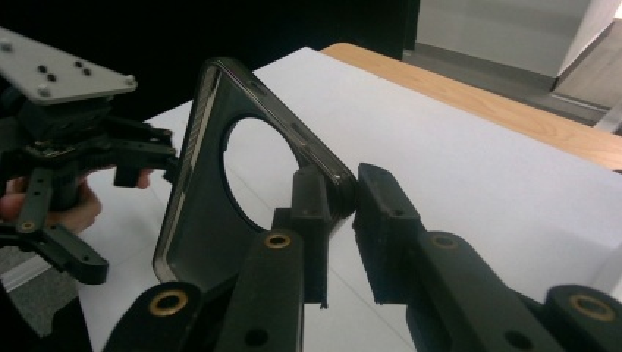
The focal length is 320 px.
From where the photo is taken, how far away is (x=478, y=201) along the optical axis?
33.4 centimetres

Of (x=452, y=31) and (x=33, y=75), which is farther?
(x=452, y=31)

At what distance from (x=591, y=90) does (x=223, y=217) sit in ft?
6.304

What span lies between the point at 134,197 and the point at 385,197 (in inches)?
16.16

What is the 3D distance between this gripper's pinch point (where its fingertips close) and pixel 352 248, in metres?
0.214

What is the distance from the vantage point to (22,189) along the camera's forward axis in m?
0.228

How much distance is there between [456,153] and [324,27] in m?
1.149

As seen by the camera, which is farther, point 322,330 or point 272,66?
point 272,66

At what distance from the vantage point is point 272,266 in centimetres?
6.3

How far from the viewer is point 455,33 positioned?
166.2 centimetres

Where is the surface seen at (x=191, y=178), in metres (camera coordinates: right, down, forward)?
(-0.061, 0.001, 0.163)

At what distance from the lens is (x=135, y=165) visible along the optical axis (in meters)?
0.257

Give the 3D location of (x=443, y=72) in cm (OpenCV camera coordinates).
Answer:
(72.1, -56.0, 170.5)

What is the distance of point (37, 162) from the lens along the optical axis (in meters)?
0.203

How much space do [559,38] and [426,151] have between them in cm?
144.5

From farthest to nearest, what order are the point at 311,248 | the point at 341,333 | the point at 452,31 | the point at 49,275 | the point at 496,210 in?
1. the point at 452,31
2. the point at 49,275
3. the point at 496,210
4. the point at 341,333
5. the point at 311,248

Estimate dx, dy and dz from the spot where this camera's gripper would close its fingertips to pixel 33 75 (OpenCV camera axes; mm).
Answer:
(-165, -65, 66)

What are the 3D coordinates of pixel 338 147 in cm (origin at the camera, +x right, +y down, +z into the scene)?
(3.8, -3.9, 42.4)

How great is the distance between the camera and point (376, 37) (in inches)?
57.35

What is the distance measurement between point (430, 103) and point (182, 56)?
802 millimetres

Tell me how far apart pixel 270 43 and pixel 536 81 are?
49.72 inches

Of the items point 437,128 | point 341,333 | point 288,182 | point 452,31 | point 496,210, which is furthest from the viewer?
point 452,31

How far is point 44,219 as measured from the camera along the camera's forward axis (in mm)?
196

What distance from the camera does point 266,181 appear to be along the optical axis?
39.8 centimetres

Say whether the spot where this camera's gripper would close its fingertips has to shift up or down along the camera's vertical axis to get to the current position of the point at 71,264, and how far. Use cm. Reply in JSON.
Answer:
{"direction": "down", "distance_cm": 4.6}

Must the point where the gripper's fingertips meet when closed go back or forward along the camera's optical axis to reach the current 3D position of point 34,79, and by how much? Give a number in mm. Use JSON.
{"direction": "forward", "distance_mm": 65}
